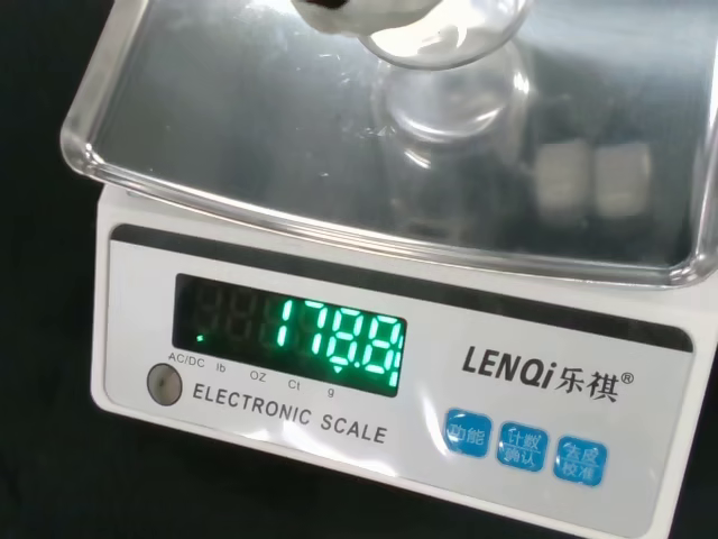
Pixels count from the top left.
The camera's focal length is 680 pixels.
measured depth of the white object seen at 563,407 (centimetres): 19.4
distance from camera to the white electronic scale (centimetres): 19.5
